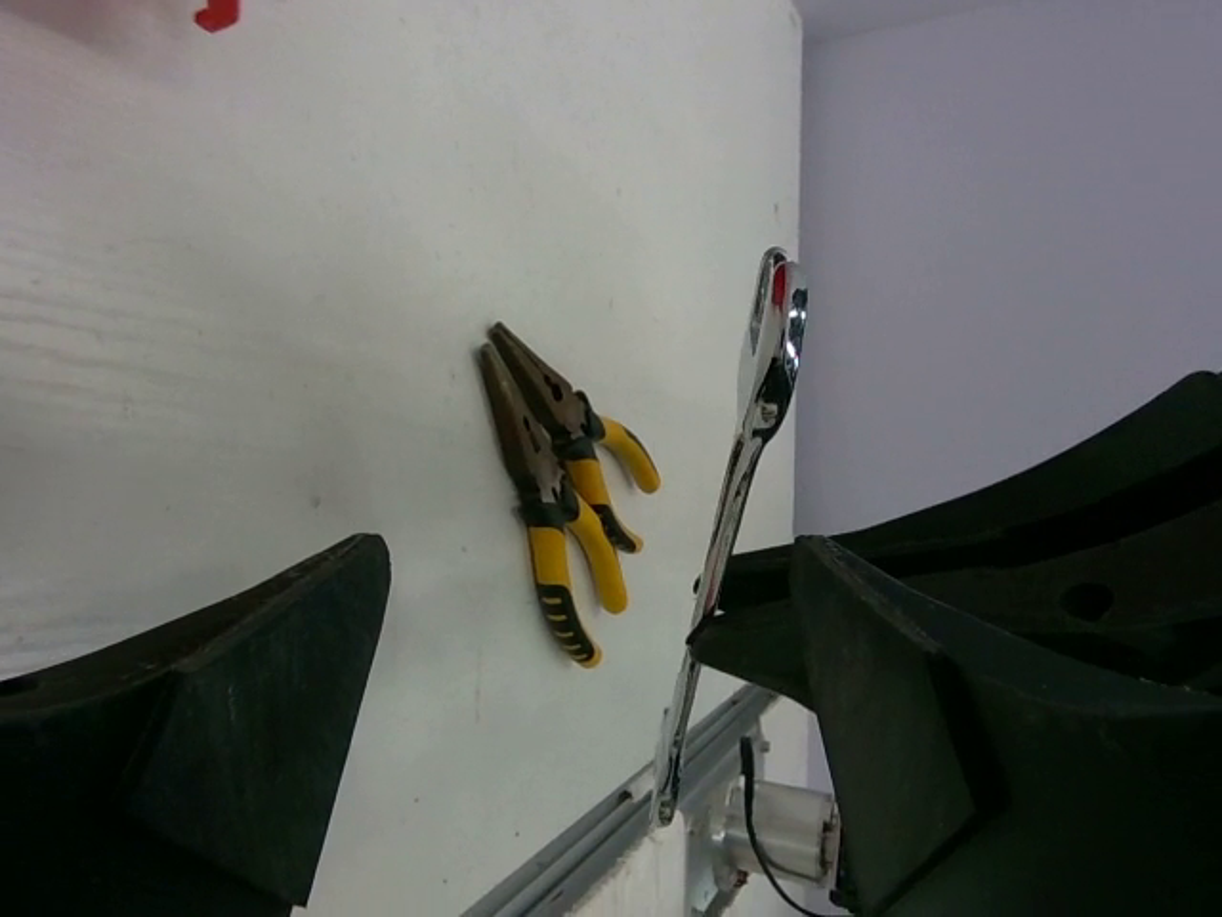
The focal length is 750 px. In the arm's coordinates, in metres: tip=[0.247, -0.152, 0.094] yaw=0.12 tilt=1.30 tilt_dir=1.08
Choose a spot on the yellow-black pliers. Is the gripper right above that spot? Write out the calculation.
Yellow-black pliers: pixel (548, 505)
Spot straight below the gripper: (226, 536)
Offset right in the picture ≈ 0.144 m
Offset up in the picture ≈ 0.005 m
Picture right, in the arm's axes = (cos(yaw), sin(yaw)) = (cos(0.12), sin(0.12)) = (0.993, 0.120)
Picture up, in the arm's axes = (-sin(yaw), cos(yaw)) = (-0.120, 0.993)
Move = offset right · picture right + offset up · picture up = 0.144 · (0.993, 0.120) + 0.005 · (-0.120, 0.993) = (0.142, 0.022) m
Goal = tip + move = (0.247, -0.152) + (0.142, 0.022) = (0.389, -0.130) m
Distance to move = √(0.142² + 0.022²) = 0.144 m
Lined up (within 0.02 m)? 0.144 ≥ 0.02, so no
